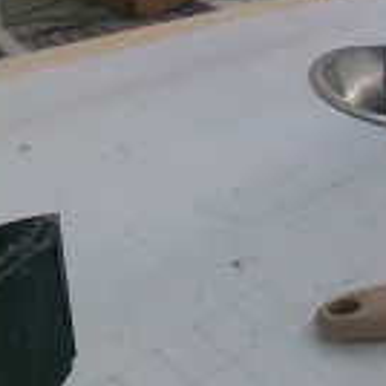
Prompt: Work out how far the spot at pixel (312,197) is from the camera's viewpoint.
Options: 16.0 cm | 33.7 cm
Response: 33.7 cm

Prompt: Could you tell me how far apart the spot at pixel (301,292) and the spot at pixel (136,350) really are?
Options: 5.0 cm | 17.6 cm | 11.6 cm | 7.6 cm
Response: 7.6 cm

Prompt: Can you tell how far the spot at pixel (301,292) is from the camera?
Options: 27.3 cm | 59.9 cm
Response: 27.3 cm

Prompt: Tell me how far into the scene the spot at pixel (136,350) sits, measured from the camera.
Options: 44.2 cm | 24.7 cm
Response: 24.7 cm

